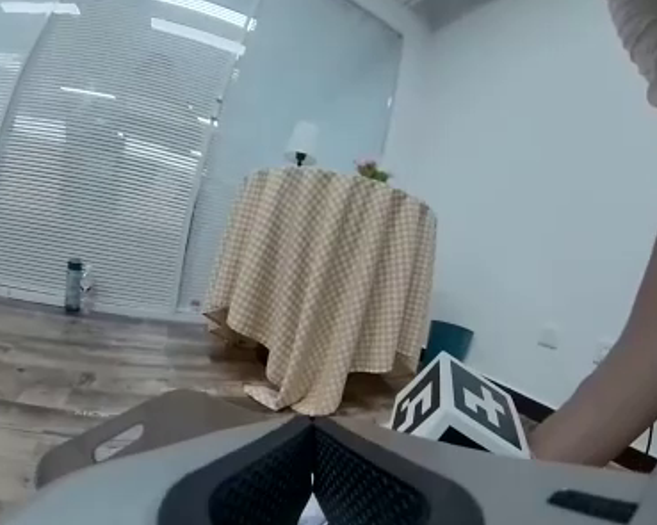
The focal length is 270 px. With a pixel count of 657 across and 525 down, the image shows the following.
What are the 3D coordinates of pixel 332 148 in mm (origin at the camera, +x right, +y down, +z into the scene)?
(27, -706, 1615)

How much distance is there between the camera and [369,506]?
0.06m

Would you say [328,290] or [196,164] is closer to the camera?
[328,290]

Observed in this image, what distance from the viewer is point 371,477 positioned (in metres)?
0.07

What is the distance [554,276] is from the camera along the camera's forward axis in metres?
1.03

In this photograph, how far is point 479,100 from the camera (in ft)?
4.83

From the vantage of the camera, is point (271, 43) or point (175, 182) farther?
point (271, 43)

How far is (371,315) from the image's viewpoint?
77.6 centimetres

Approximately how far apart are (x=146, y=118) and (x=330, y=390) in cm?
145.7

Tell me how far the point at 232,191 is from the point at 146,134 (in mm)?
519

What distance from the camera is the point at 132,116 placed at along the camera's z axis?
1051 millimetres

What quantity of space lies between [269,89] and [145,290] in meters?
1.28

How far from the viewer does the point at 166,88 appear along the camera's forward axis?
3.646 ft

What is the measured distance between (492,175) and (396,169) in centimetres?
67.6

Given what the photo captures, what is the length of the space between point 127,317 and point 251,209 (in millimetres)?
884

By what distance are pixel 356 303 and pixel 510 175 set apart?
1.19 meters

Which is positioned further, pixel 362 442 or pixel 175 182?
pixel 175 182

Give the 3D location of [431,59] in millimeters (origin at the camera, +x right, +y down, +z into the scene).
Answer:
(836, -1633, 1852)

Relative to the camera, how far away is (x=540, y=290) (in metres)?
1.07

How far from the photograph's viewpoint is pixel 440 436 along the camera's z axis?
12.2 centimetres

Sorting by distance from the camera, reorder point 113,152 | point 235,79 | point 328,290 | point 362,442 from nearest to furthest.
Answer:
point 362,442 < point 328,290 < point 113,152 < point 235,79

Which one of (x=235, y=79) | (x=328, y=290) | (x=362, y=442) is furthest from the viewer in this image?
(x=235, y=79)

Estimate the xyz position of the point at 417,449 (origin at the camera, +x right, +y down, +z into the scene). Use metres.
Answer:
(0.030, 0.061, 0.075)
